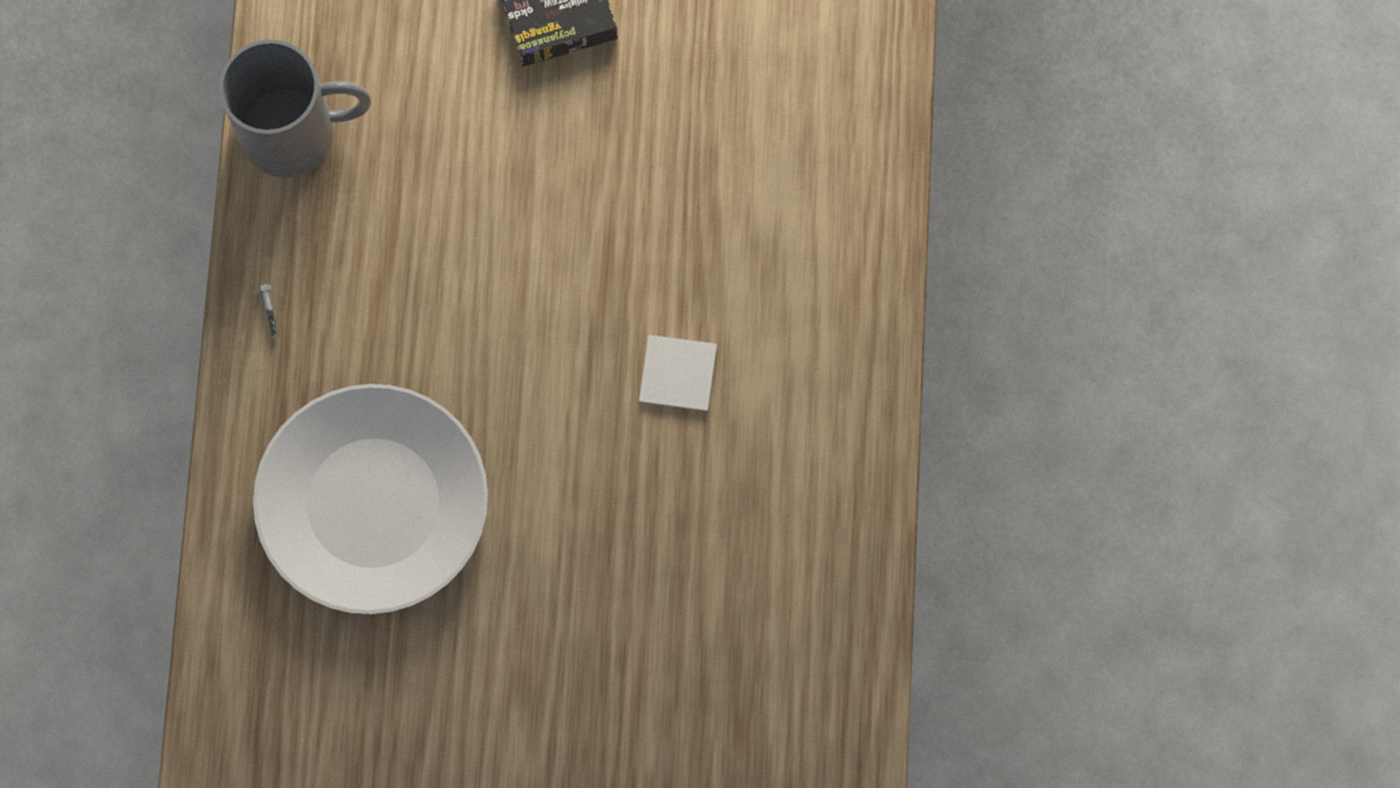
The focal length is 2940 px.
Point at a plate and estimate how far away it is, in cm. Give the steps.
Location: (370, 498)
Edge pixels: (265, 551), (475, 446)
Apparent size = sqrt((475 - 265)**2 + (551 - 446)**2) = 235 px
True size ~ 18.7 cm
Depth = focal length * true size / apparent size = 2940 * 18.7 / 235 = 233.9 cm
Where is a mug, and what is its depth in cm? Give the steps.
Location: (277, 101)
Edge pixels: (242, 148), (313, 67)
Apparent size = sqrt((313 - 242)**2 + (148 - 67)**2) = 108 px
True size ~ 8.9 cm
Depth = focal length * true size / apparent size = 2940 * 8.9 / 108 = 242.3 cm
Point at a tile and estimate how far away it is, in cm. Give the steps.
Location: (677, 373)
Edge pixels: (644, 368), (711, 377)
Apparent size = sqrt((711 - 644)**2 + (377 - 368)**2) = 68 px
True size ~ 5.5 cm
Depth = focal length * true size / apparent size = 2940 * 5.5 / 68 = 237.8 cm
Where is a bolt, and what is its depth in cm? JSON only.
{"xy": [269, 308], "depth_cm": 240.4}
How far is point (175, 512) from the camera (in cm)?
308.8
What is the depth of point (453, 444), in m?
2.37
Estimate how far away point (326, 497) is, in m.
2.37
